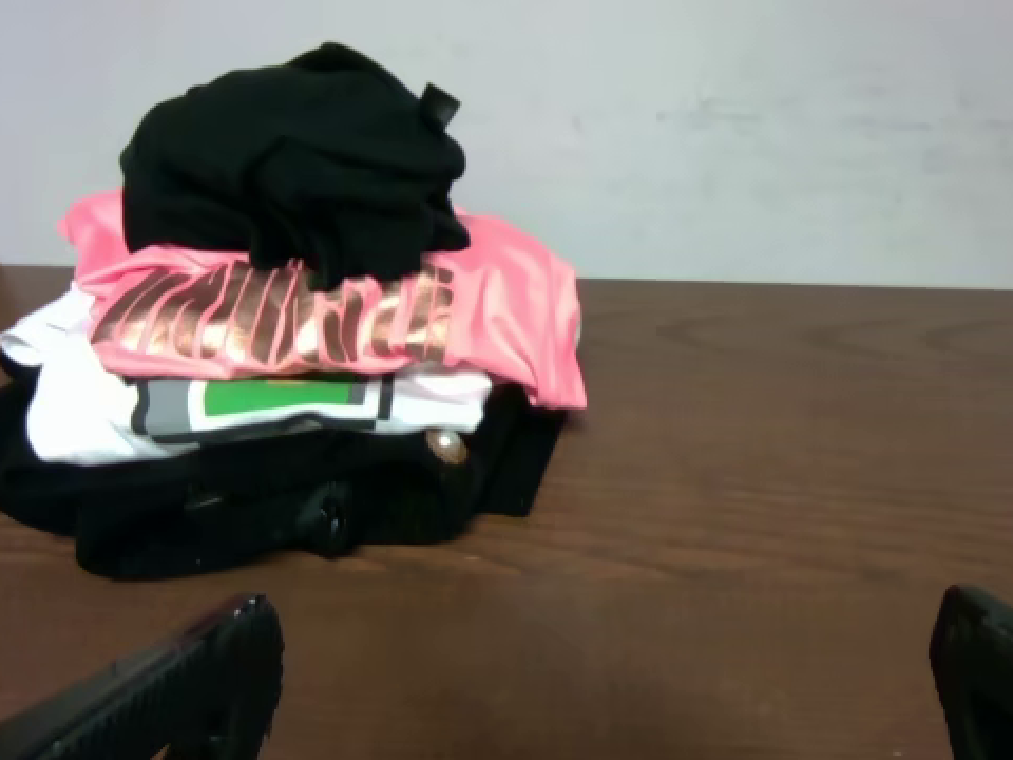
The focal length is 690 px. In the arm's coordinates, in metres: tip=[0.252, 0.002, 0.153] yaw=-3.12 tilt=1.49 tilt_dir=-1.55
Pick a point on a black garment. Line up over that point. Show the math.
Black garment: at (290, 165)
Going straight down, the gripper lands: below the picture
Error right in the picture ≈ -0.131 m
Error up in the picture ≈ 0.233 m
Picture right, in the arm's axes = (cos(yaw), sin(yaw)) = (cos(-3.12), sin(-3.12)) = (-1.000, -0.022)
Picture up, in the arm's axes = (-sin(yaw), cos(yaw)) = (0.022, -1.000)
Move = error right · picture right + error up · picture up = -0.131 · (-1.000, -0.022) + 0.233 · (0.022, -1.000) = (0.136, -0.230) m
New position = tip + move = (0.252, 0.002) + (0.136, -0.230) = (0.388, -0.228) m
Length of the move = √(0.136² + (-0.230)²) = 0.267 m
Lined up already (within 0.02 m)? 0.267 ≥ 0.02, so no
